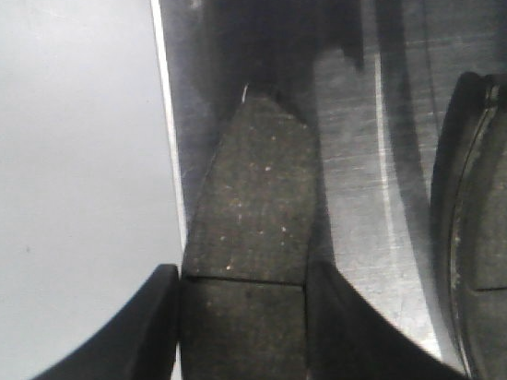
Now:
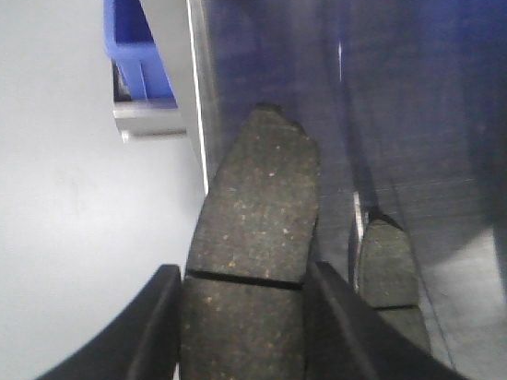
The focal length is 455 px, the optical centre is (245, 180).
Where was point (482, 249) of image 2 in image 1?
out of view
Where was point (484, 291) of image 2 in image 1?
out of view
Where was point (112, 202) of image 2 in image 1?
[70, 8]
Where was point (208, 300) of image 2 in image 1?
moved
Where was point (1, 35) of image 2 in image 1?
out of view
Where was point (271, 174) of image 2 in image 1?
moved
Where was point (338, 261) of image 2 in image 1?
[426, 191]
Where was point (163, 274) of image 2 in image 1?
on the gripper
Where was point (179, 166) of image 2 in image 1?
out of view
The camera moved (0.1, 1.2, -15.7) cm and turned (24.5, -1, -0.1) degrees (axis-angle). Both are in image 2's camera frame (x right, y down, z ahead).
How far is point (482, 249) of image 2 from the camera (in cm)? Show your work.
Same point in image 1: out of view, so can't triangulate
Depth by eye ≈ 28.6 cm
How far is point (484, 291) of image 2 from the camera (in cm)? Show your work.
Same point in image 1: out of view, so can't triangulate
Depth by eye ≈ 27.7 cm
